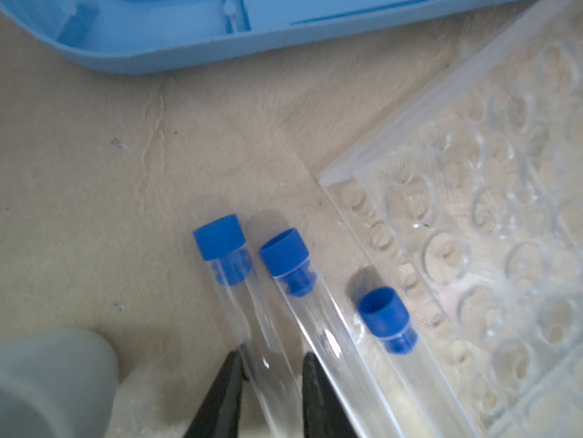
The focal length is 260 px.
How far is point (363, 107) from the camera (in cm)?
10.0
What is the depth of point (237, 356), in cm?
8.9
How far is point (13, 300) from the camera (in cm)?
8.8
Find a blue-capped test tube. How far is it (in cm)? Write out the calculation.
Pixel: (220, 236)
Endpoints: (238, 347), (276, 332)
Apparent size = sqrt((276 - 238)^2 + (347 - 332)^2) = 41 px
Actual size ≈ 1.5 cm
Distance from the camera = focal length * actual size / apparent size = 260 * 1.5 / 41 = 9.5 cm
